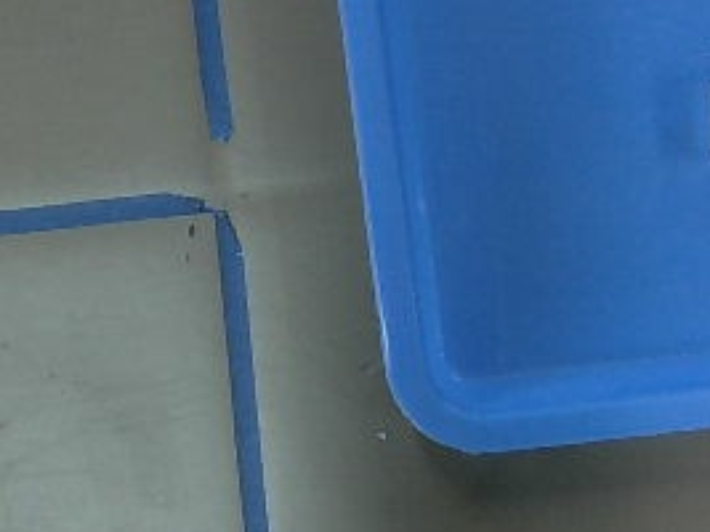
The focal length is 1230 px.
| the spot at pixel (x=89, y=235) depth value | 0.50 m |
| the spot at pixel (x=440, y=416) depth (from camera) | 0.47 m |
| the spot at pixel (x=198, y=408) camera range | 0.50 m |
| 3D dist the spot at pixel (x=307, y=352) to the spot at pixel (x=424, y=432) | 0.06 m |
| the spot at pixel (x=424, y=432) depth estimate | 0.47 m |
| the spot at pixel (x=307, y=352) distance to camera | 0.50 m |
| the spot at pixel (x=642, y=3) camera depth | 0.49 m |
